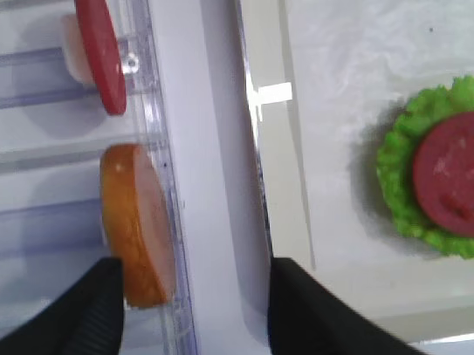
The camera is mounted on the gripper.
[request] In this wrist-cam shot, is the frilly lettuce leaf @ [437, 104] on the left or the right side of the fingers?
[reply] right
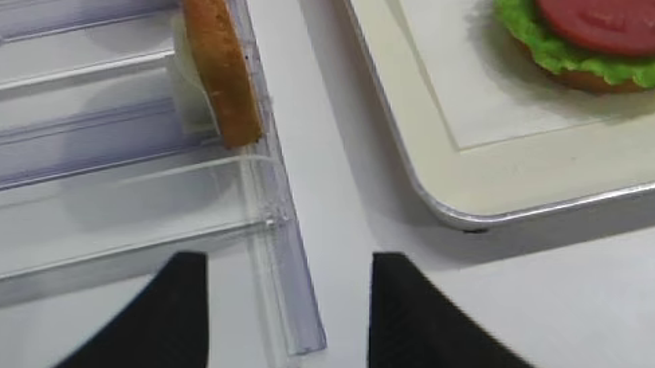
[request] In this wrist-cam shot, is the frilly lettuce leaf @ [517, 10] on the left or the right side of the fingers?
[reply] right
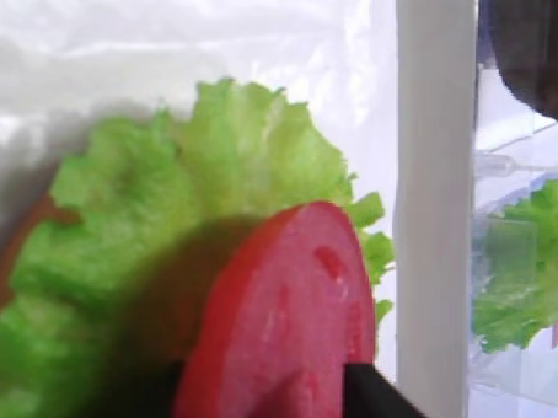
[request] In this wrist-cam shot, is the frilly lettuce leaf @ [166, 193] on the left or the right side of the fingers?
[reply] left
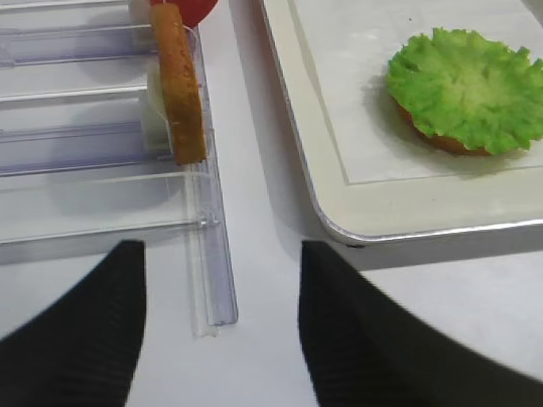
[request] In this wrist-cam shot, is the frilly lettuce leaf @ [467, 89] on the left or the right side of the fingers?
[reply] right
